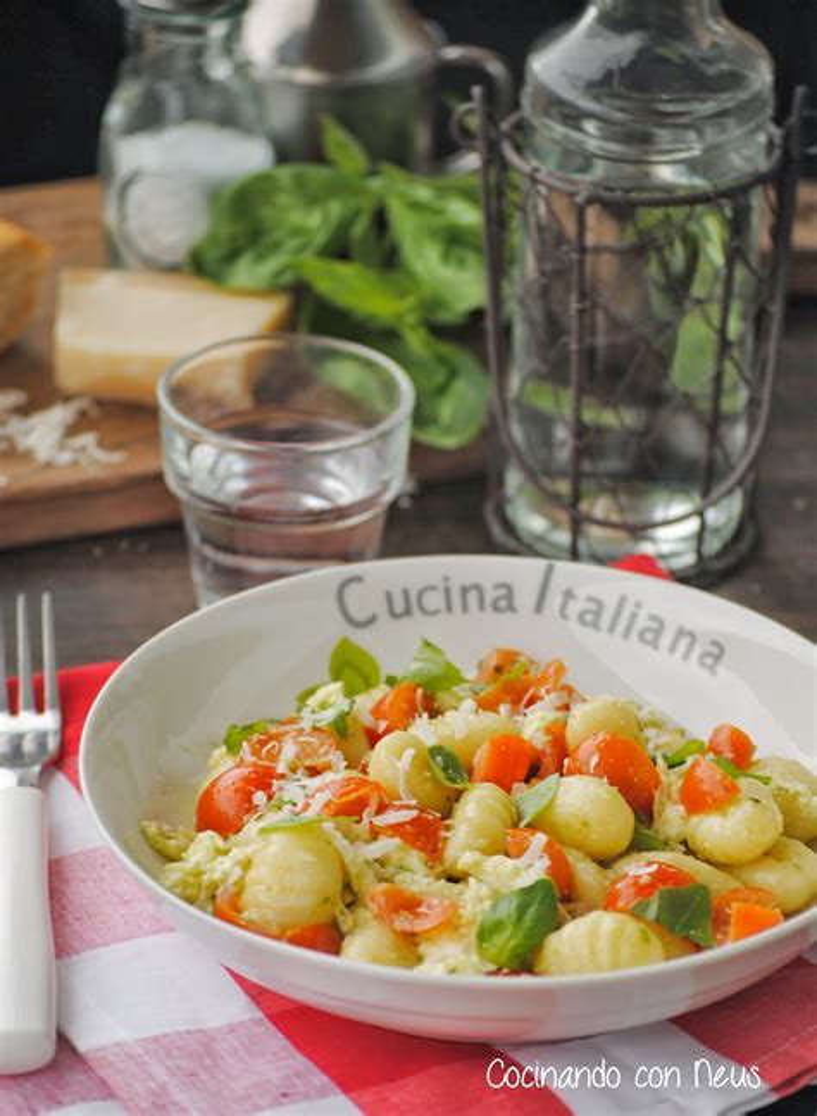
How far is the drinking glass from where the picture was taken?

0.781 meters

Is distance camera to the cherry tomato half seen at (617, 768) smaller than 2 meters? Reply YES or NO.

YES

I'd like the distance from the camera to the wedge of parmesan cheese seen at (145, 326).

0.913 meters

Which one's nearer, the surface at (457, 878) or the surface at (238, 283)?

the surface at (457, 878)

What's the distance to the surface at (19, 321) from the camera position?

0.940 meters

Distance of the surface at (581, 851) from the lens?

0.624 meters

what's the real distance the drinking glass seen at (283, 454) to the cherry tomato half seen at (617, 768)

0.182 meters

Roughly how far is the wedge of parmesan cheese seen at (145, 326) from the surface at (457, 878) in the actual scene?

0.344 meters

